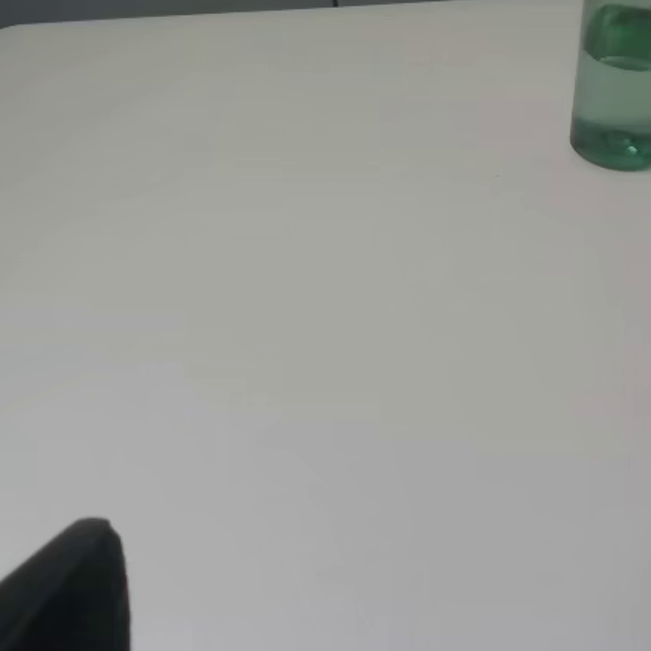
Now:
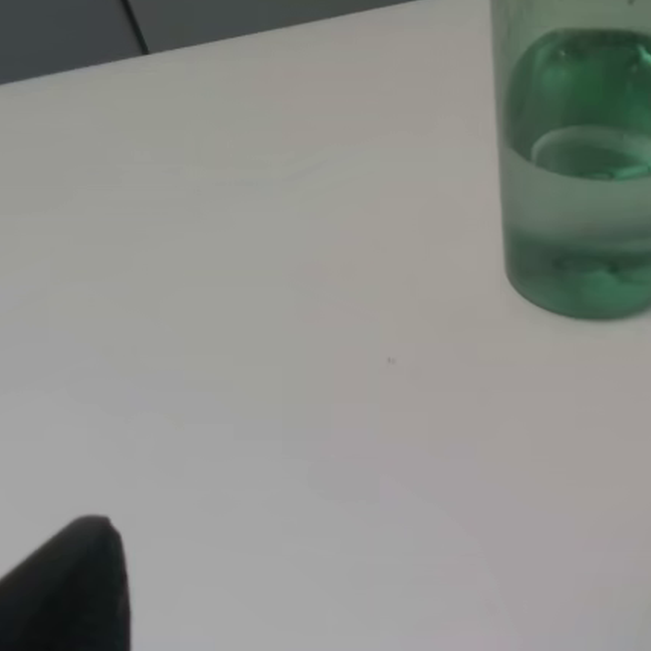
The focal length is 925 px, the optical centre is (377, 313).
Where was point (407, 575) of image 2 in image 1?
[489, 265]
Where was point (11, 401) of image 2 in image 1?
[271, 166]
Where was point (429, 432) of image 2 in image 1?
[508, 208]
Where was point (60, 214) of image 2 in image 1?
[298, 80]
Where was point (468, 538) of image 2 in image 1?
[523, 255]
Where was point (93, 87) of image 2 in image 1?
[319, 16]
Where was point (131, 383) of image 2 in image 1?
[340, 166]
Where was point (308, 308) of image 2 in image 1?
[445, 145]
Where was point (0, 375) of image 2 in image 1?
[264, 153]
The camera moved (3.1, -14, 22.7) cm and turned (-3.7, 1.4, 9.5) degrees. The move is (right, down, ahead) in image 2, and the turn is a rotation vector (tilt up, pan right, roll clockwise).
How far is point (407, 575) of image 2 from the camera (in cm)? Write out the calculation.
Match in image 1: (489, 265)
Lens distortion: small
With the camera's turn undone = (489, 265) rotated by (3.7, -1.4, -9.5) degrees = (452, 189)
Parallax in y = 189 - 575 = -386 px
Pixels from centre = 189 - 313 = -124 px
Depth = (focal length * move down - pixels from centre * move ahead) / parallax = (925 * (-14) - (-124) * 22.7) / (-386) = (-12950 - (-2814.8)) / (-386) = -10135.2 / (-386) = 26.3 cm
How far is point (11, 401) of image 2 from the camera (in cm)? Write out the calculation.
Match in image 1: (271, 166)
Lens distortion: small
With the camera's turn undone = (271, 166) rotated by (3.7, -1.4, -9.5) degrees = (219, 126)
Parallax in y = 126 - 401 = -275 px
Pixels from centre = 126 - 313 = -187 px
Depth = (focal length * move down - pixels from centre * move ahead) / parallax = (925 * (-14) - (-187) * 22.7) / (-275) = (-12950 - (-4244.9)) / (-275) = -8705.1 / (-275) = 31.7 cm
